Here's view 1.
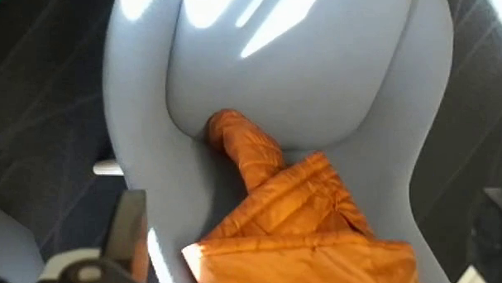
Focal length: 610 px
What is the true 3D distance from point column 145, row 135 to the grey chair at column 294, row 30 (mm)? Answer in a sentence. The 3D distance between point column 145, row 135 and the grey chair at column 294, row 30 comes to 327mm.
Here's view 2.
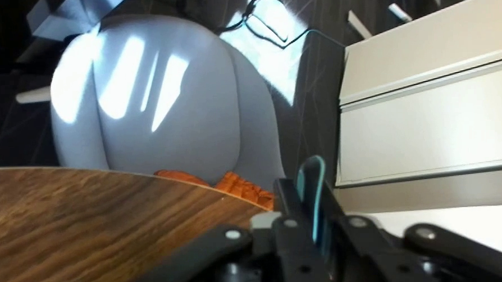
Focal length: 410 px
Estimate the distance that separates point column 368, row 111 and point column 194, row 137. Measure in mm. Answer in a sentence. Point column 194, row 137 lies at a distance from point column 368, row 111 of about 1467mm.
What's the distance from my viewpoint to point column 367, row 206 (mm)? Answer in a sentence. Along the camera's viewing axis, point column 367, row 206 is 2118mm out.
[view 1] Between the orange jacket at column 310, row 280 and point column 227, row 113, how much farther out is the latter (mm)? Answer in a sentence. Seen from the camera, point column 227, row 113 lies further off than the orange jacket at column 310, row 280 by about 198mm.
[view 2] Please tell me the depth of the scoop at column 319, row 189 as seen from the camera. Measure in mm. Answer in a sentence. The distance between the lens and the scoop at column 319, row 189 is 155mm.
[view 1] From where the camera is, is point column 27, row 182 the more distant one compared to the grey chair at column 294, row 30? Yep
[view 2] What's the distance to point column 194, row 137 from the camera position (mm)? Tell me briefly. The depth of point column 194, row 137 is 1090mm.
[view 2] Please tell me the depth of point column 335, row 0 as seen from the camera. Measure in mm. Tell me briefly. Measured from the camera, point column 335, row 0 is 2485mm away.
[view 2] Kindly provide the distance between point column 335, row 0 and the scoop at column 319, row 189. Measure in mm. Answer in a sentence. The estimated distance from the scoop at column 319, row 189 to point column 335, row 0 is 2522mm.
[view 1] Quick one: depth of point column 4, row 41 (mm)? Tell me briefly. The camera is separated from point column 4, row 41 by 1203mm.
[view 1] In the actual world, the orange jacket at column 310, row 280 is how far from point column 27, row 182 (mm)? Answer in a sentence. Point column 27, row 182 lies at a distance from the orange jacket at column 310, row 280 of about 715mm.
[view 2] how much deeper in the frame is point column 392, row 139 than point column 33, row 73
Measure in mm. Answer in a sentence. From the camera, point column 392, row 139 is more distant than point column 33, row 73 by 1082mm.
